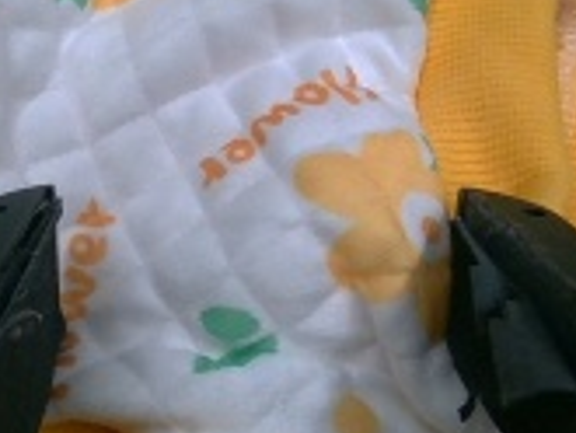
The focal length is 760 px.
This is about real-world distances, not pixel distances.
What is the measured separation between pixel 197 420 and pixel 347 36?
0.052 metres

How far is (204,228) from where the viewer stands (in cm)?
9.2

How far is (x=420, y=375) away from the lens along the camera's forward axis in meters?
0.089

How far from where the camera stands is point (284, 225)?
0.296 feet

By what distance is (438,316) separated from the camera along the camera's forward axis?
0.093 metres

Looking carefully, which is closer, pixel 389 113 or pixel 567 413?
pixel 567 413

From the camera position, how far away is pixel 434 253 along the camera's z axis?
0.093 metres

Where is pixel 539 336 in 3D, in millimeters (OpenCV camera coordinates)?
(24, 12, 78)

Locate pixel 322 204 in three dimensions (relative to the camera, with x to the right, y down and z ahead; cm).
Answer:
(0.4, -0.1, 9.0)

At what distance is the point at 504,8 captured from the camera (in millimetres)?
109

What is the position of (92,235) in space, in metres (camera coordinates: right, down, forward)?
(-0.025, 0.002, 0.096)

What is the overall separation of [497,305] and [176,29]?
2.14 inches

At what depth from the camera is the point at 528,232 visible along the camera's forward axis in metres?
0.084

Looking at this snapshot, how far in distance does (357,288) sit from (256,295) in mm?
12

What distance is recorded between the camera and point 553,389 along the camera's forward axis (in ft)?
0.239

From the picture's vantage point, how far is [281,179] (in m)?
0.092

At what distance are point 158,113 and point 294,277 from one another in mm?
29

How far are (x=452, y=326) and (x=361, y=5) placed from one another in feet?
0.141

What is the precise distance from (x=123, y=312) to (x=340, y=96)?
3.8 centimetres

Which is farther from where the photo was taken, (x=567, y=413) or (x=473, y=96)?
(x=473, y=96)
